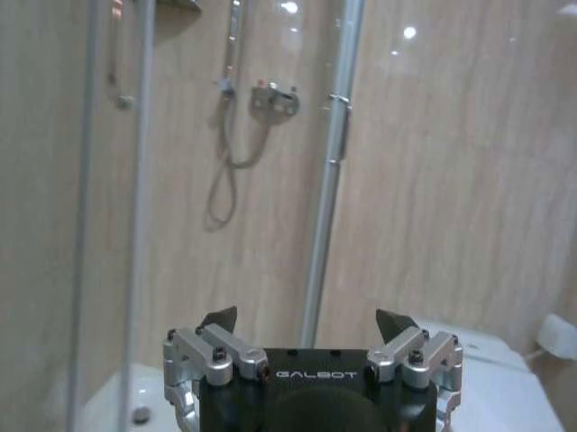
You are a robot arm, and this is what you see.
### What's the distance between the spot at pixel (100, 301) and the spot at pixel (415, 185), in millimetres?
Roughly 1188 millimetres

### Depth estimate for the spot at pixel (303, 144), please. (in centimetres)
Roughly 129.0 centimetres

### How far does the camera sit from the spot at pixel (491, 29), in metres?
Roughly 1.238 metres

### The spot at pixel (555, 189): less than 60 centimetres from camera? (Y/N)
N

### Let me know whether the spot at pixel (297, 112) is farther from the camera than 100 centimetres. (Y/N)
Y

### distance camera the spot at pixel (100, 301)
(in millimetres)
Roughly 560 millimetres

